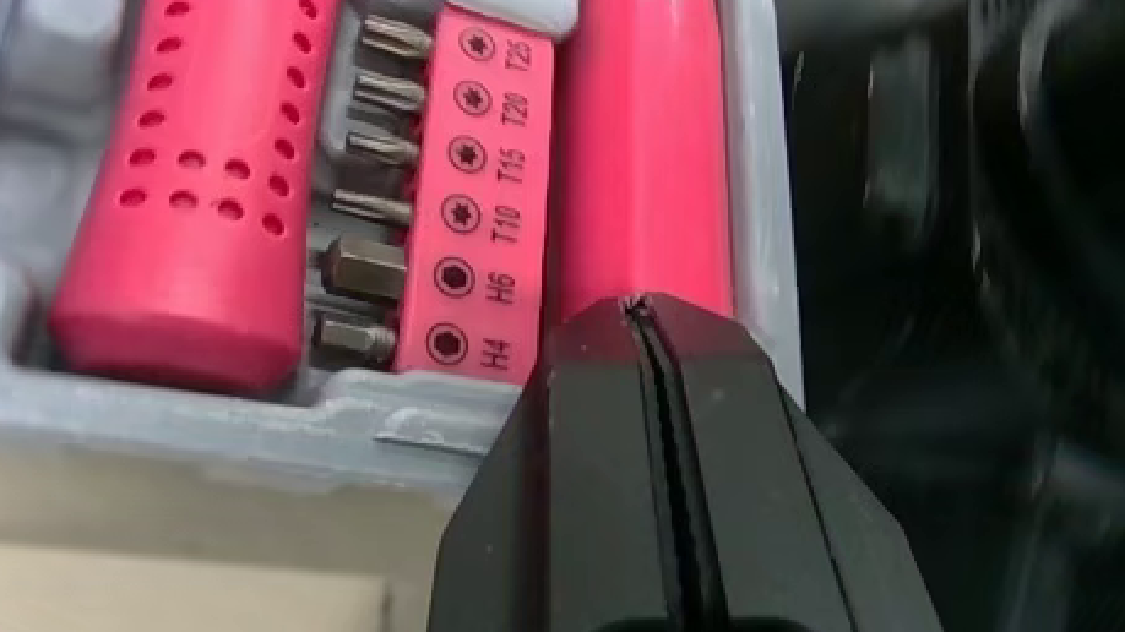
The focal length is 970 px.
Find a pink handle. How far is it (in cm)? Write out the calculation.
Position in the image: (638, 52)
Endpoints: (556, 68), (720, 61)
Span in pixels = √((720 − 556)² + (68 − 61)²) = 164 px
Real span ≈ 2.0 cm
Depth = focal length × real span ÷ span in pixels = 970 × 2.0 ÷ 164 = 11.8 cm
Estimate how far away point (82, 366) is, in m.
0.09
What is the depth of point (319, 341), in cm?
9.5
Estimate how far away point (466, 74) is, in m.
0.11
